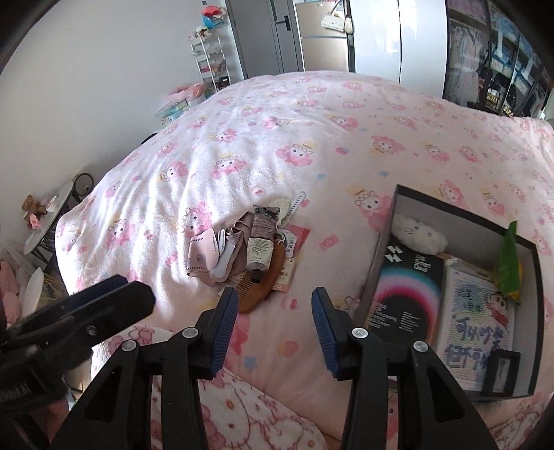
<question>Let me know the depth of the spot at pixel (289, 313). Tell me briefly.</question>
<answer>Close to 11 inches.</answer>
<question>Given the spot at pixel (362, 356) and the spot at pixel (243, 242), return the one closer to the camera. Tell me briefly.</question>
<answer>The spot at pixel (362, 356) is closest.</answer>
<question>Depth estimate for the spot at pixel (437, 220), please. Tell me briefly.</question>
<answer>About 10 inches.</answer>
